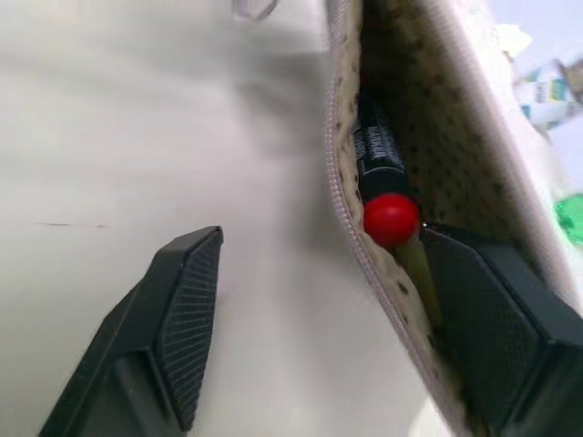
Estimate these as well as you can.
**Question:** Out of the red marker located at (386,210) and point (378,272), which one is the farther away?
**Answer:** The red marker located at (386,210) is further.

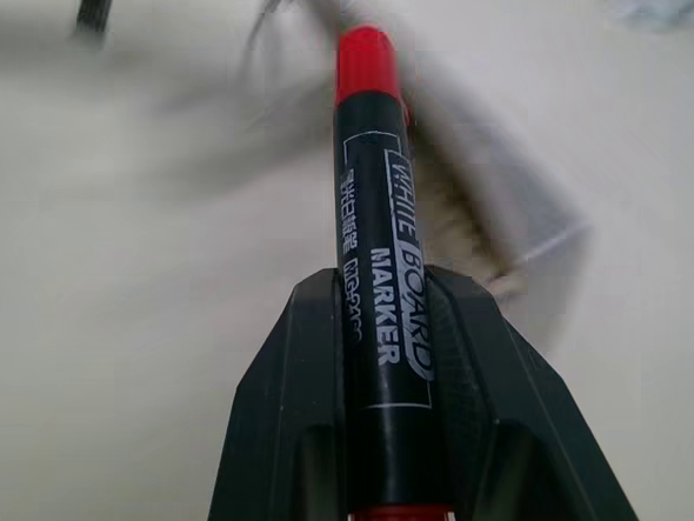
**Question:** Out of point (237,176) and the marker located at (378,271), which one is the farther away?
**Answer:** Point (237,176) is further.

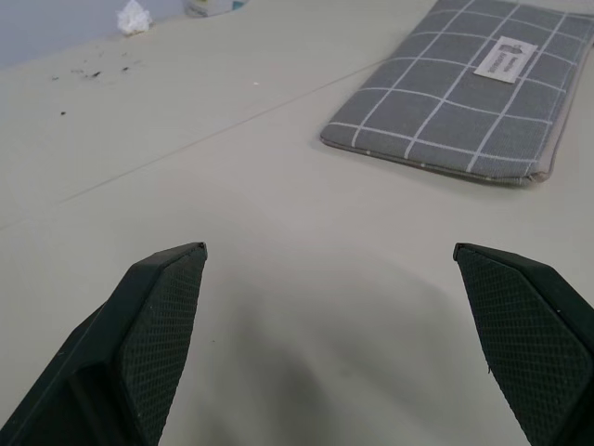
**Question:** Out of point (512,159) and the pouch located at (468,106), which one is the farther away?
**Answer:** The pouch located at (468,106) is further.

